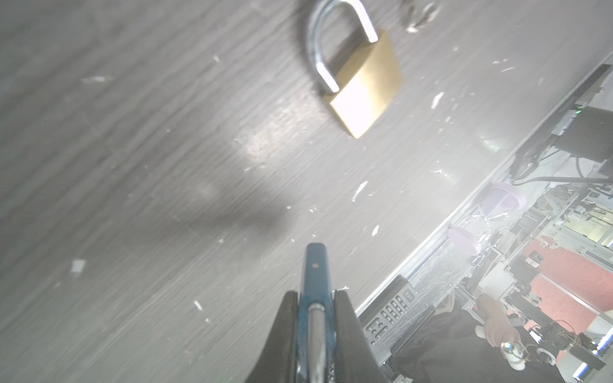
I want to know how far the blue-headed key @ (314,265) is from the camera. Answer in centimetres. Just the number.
9.2
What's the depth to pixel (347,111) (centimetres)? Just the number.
9.4
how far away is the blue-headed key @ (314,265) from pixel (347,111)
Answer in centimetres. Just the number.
6.4
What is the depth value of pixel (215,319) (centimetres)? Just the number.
12.8
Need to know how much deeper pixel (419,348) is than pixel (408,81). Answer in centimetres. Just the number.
73.4
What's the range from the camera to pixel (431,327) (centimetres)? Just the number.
85.1
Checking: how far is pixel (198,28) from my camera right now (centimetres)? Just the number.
6.1
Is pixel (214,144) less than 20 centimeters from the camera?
Yep.
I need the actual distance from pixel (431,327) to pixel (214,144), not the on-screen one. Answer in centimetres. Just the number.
107.3
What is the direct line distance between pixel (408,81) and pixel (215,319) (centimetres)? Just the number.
17.0
